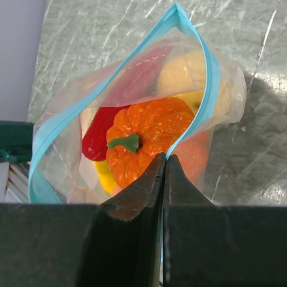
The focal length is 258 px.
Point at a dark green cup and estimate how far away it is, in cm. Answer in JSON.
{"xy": [0, 142], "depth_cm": 45.9}
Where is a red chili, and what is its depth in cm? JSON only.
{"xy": [100, 139], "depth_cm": 21.8}
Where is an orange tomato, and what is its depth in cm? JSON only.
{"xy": [147, 133], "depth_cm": 18.3}
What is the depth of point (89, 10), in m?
0.47
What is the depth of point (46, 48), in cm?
55.9
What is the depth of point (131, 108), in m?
0.20
